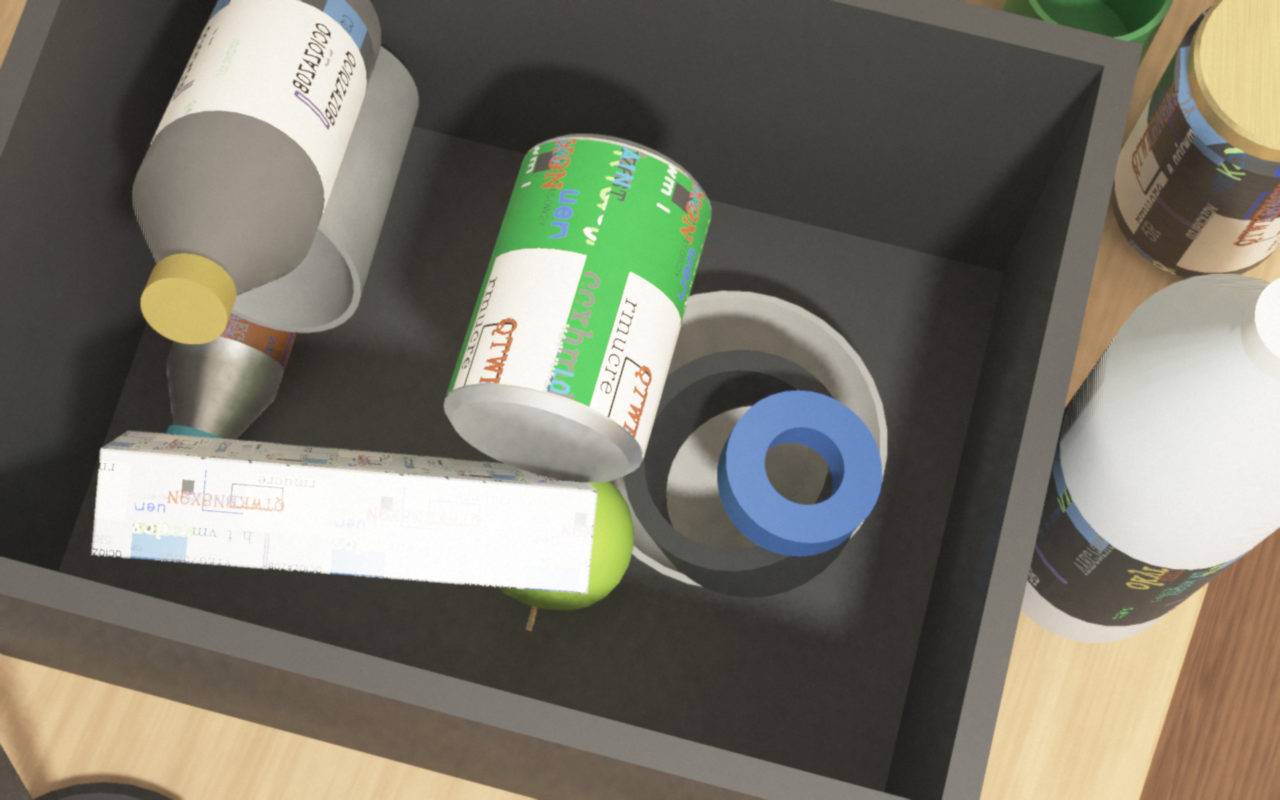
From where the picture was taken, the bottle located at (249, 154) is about 28.8 inches away.
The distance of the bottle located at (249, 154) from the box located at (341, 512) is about 5.1 inches.
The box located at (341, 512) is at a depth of 28.9 inches.
